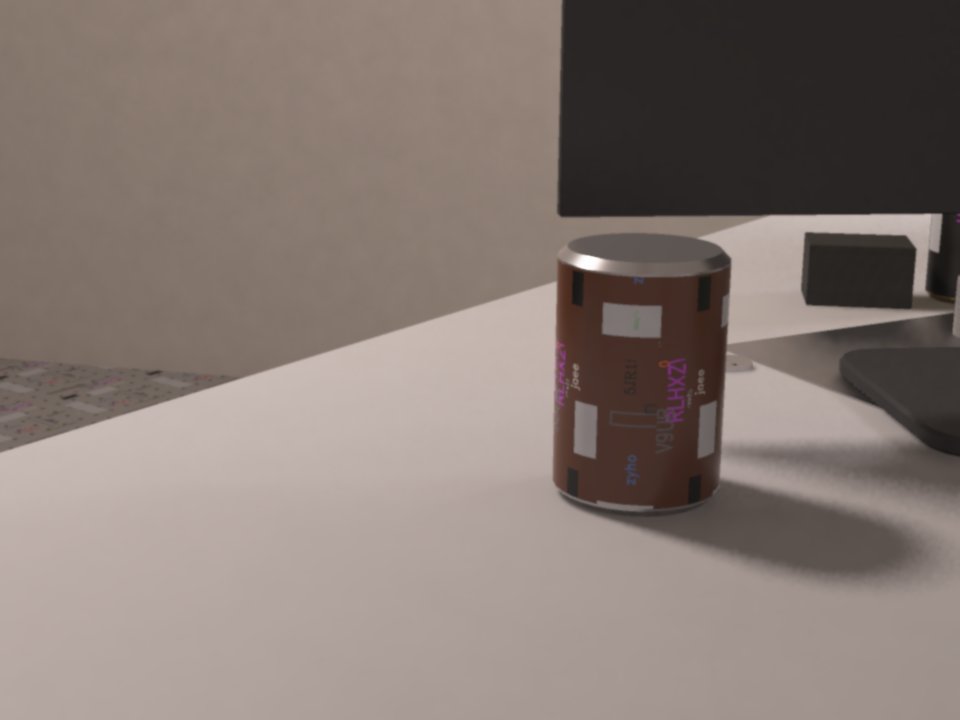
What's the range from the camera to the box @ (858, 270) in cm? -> 101.0
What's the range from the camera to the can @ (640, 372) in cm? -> 62.0
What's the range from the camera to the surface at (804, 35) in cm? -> 73.0
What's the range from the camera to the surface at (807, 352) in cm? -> 89.9
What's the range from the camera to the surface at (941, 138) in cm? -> 75.1
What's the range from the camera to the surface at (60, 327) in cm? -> 398.8
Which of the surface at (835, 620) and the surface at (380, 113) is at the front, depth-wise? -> surface at (835, 620)
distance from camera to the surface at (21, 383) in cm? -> 382.8
